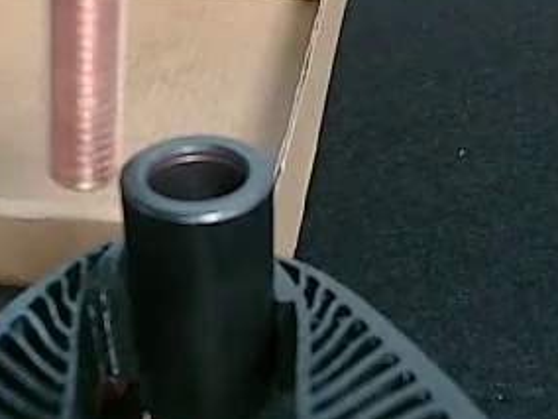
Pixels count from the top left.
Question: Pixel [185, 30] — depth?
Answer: About 33.5 cm.

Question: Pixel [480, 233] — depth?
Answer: About 26.0 cm.

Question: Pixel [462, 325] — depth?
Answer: About 24.0 cm.

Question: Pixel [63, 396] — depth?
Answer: About 10.2 cm.

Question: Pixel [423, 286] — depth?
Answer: About 24.9 cm.

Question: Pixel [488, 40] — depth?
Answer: About 31.7 cm.

